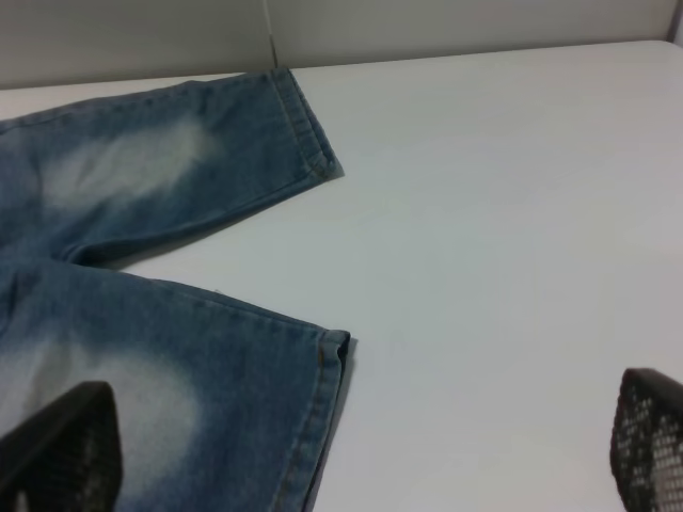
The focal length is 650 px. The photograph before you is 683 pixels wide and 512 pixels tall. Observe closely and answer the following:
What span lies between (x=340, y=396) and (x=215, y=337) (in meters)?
0.10

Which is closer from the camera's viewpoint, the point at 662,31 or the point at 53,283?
the point at 53,283

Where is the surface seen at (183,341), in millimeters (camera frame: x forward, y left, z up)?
(465, 115, -61)

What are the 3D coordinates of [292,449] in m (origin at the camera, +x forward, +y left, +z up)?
(0.407, 0.032, -0.120)

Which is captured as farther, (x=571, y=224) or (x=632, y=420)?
(x=571, y=224)

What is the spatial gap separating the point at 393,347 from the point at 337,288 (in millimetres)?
67

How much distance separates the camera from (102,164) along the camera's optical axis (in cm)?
59.8

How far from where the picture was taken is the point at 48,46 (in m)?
0.69

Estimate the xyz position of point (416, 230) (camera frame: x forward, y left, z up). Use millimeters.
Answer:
(525, -59, 21)

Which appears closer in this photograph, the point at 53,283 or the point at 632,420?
the point at 632,420

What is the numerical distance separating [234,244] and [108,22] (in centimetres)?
31.2

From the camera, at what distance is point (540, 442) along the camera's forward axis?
39.9cm

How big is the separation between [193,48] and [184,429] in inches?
17.27

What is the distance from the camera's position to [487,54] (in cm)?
69.3

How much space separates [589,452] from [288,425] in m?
0.18

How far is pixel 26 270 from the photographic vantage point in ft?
1.66

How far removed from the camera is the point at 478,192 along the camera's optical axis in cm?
55.2

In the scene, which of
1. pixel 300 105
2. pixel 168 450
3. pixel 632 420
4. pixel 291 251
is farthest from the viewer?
pixel 300 105

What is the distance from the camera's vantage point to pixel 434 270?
0.50 m

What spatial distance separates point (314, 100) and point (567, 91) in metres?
0.25

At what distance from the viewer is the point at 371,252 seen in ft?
1.68

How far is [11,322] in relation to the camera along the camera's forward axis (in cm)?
48.9

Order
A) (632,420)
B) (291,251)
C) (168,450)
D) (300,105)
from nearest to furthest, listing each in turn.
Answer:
1. (632,420)
2. (168,450)
3. (291,251)
4. (300,105)
